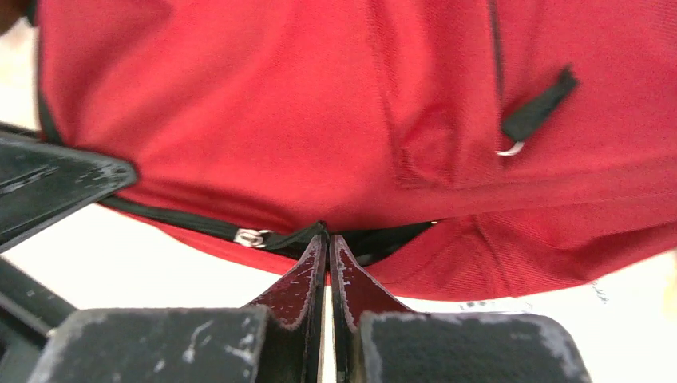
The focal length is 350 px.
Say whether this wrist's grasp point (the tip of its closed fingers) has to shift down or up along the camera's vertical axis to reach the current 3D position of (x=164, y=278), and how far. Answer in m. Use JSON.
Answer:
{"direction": "down", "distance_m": 0.039}

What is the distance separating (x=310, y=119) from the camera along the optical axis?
0.176 meters

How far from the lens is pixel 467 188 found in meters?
0.166

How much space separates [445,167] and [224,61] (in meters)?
0.124

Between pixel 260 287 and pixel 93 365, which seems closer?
pixel 93 365

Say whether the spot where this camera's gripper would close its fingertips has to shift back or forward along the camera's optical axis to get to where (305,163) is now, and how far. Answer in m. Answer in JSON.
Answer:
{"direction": "forward", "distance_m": 0.030}

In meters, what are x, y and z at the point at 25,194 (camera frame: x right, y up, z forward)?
(-0.153, 0.000, 0.166)

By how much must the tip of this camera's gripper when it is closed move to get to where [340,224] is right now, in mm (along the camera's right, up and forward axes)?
(5, 4, 31)

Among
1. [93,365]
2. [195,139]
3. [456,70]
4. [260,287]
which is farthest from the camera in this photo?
[260,287]

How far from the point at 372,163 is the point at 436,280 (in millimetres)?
68

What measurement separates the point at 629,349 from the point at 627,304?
0.085 feet

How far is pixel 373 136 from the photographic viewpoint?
0.556ft

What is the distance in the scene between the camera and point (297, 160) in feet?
0.590

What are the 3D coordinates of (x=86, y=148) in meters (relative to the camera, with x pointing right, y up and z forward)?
(-0.138, 0.025, 0.187)

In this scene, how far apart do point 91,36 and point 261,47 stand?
85 mm

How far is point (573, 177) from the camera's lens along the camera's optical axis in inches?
6.19

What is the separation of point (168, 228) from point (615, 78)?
0.763 feet

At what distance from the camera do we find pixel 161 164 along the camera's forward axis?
19.2 cm

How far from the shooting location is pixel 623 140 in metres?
0.151

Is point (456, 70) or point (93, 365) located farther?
point (456, 70)

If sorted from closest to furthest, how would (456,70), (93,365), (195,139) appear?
1. (93,365)
2. (456,70)
3. (195,139)

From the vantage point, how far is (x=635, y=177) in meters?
0.153

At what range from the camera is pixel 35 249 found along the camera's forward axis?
10.01 inches

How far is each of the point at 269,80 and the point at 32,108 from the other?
213 millimetres

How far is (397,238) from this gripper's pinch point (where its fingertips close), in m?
0.046

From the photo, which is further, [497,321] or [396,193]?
[396,193]

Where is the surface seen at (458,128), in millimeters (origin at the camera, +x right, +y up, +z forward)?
(55, 30, 159)
